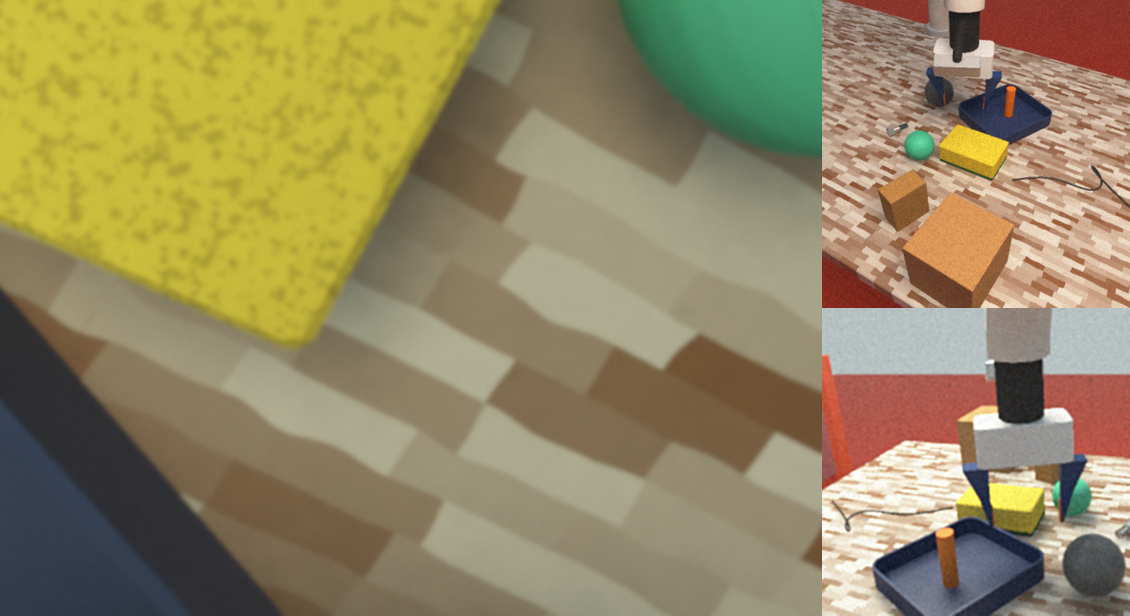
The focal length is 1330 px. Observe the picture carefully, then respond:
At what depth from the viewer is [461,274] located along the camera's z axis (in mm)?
219

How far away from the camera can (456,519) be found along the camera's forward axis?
9.36 inches

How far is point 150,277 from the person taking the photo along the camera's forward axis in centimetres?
17.0

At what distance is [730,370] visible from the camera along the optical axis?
231 millimetres

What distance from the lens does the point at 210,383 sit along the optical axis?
222 mm

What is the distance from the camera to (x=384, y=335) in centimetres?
22.2

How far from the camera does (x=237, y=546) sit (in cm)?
23.6

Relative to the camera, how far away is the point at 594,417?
0.232 meters

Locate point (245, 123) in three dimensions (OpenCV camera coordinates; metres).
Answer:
(-0.020, -0.023, 0.163)

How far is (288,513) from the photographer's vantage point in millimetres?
234
